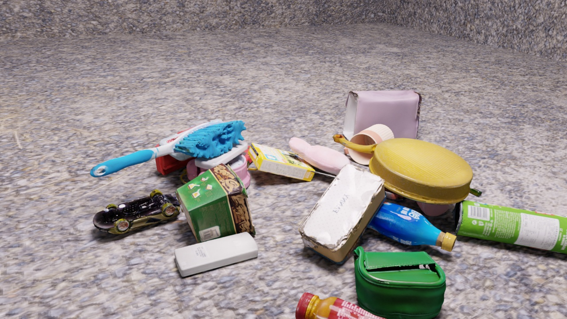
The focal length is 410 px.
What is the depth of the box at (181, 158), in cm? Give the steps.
Opposite edges: (157, 146), (219, 119)
True size across the view ~ 16.0 cm
Size in pixels = sqrt((219 - 157)**2 + (146 - 119)**2) = 68 px
Distance from the camera = focal length * true size / size in pixels = 410 * 16.0 / 68 = 96.5 cm
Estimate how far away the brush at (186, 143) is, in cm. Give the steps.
Opposite edges: (94, 177), (245, 127)
True size across the view ~ 32.0 cm
Size in pixels = sqrt((245 - 94)**2 + (177 - 127)**2) = 159 px
Distance from the camera = focal length * true size / size in pixels = 410 * 32.0 / 159 = 82.5 cm
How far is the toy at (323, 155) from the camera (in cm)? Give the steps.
Opposite edges: (289, 141), (349, 163)
True size across the view ~ 15.4 cm
Size in pixels = sqrt((349 - 289)**2 + (163 - 141)**2) = 64 px
Distance from the camera = focal length * true size / size in pixels = 410 * 15.4 / 64 = 98.7 cm
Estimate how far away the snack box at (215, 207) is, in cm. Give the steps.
Opposite edges: (219, 164), (253, 236)
True size across the view ~ 14.5 cm
Size in pixels = sqrt((253 - 219)**2 + (236 - 164)**2) = 80 px
Distance from the camera = focal length * true size / size in pixels = 410 * 14.5 / 80 = 74.3 cm
